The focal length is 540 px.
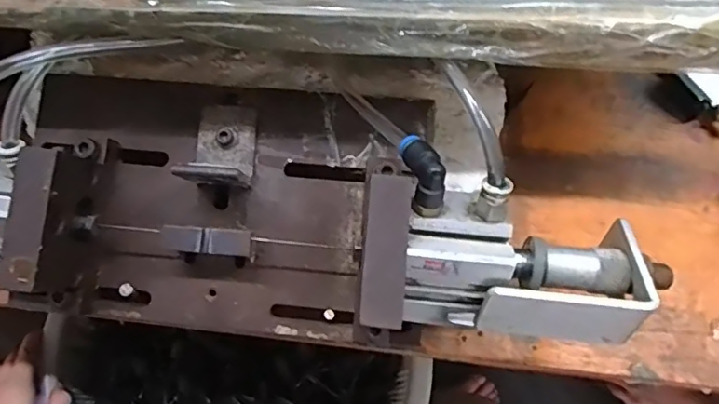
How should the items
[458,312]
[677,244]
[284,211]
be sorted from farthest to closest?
[677,244] > [284,211] > [458,312]

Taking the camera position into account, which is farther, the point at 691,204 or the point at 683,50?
the point at 691,204

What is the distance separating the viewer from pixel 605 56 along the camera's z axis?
26.9 cm

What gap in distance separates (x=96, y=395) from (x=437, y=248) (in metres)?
0.379

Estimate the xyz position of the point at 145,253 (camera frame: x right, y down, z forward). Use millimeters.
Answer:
(-129, 31, 319)

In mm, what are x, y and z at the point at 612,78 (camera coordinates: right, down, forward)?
(185, -92, 417)

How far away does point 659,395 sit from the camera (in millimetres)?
828

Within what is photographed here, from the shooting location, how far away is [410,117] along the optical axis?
1.086 feet

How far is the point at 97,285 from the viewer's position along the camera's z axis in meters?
0.316

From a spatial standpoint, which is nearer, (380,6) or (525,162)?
(380,6)

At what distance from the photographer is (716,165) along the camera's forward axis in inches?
15.52

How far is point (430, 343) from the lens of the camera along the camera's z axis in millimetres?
341

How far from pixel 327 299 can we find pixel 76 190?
0.154m

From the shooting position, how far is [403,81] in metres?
0.351

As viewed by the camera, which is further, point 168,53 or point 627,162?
point 627,162

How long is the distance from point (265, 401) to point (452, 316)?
0.220 m

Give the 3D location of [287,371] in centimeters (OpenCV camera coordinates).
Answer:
(-6.1, 14.0, 45.6)

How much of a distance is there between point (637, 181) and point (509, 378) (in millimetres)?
678

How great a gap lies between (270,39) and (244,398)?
30.1 centimetres

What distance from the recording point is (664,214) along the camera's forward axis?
1.247 ft

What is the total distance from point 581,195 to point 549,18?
0.161 meters

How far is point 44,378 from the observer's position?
1.573 feet

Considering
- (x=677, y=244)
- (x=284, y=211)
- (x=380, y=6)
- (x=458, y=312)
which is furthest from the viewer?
(x=677, y=244)
